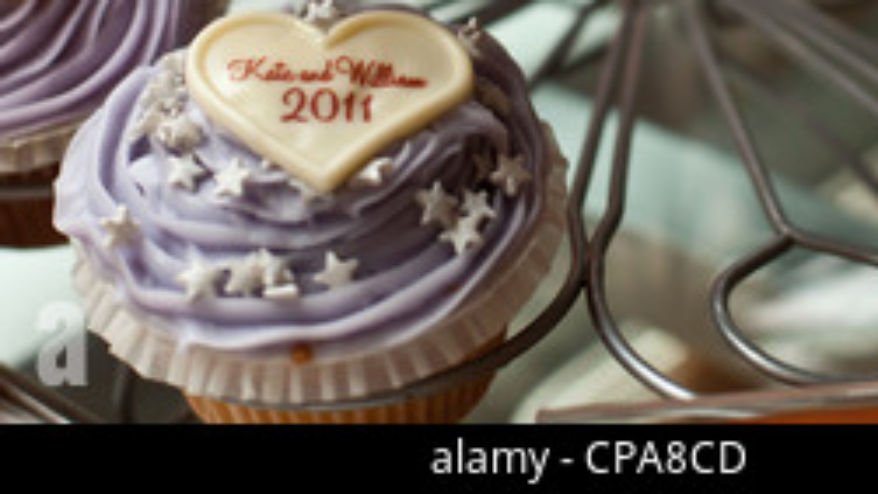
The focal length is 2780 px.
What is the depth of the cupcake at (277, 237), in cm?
38.4
